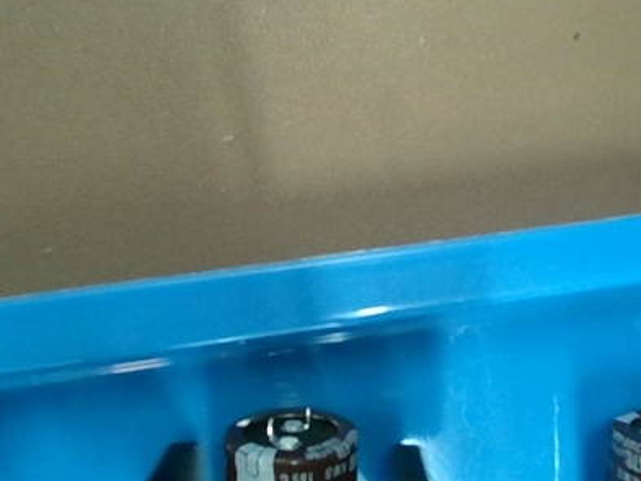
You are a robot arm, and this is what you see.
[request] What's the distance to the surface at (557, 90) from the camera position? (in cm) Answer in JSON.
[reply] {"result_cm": 15.8}
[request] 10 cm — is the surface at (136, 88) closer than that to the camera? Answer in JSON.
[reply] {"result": false}
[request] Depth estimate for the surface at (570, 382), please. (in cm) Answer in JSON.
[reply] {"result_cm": 16.2}
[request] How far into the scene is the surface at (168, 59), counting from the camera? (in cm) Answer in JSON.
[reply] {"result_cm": 14.9}
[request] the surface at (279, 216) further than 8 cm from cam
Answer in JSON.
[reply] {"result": true}
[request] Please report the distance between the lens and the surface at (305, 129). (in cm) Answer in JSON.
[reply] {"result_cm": 15.3}
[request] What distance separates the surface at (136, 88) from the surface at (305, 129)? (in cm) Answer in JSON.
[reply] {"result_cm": 4.1}
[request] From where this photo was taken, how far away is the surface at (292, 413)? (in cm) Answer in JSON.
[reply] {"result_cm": 14.2}
